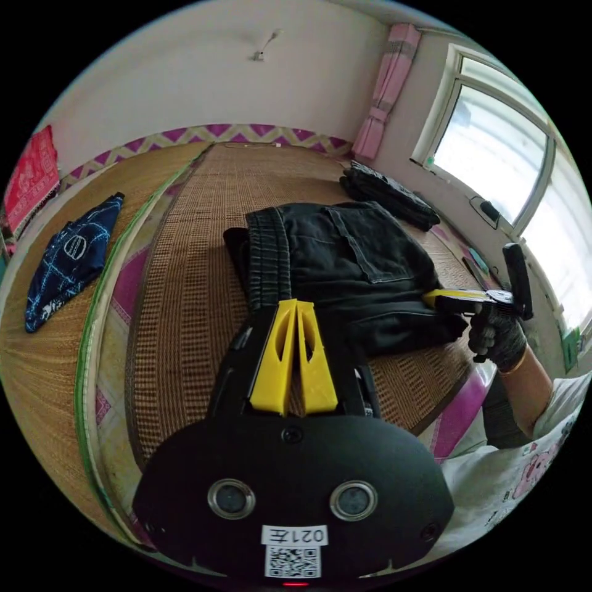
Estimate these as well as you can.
Estimate depth: the spot at column 313, row 239. In meters, please.
=> 0.260 m
what depth is the spot at column 418, row 172 at
In meters, please.
=> 1.049 m
How far is the spot at column 396, row 263 from me, looking through this camera, in meters?
=> 0.285 m
Less than 0.5 m between the lens and the spot at column 329, row 159? Yes or no?
=> No
Which is at a greater distance from the camera, the spot at column 270, row 198 or the spot at column 244, row 161?
=> The spot at column 244, row 161
Depth of the spot at column 242, row 365 from the viewer, in meters?
=> 0.076 m
Between the spot at column 242, row 365 and the spot at column 270, row 198, what's the distance, in meters?
=> 0.466 m
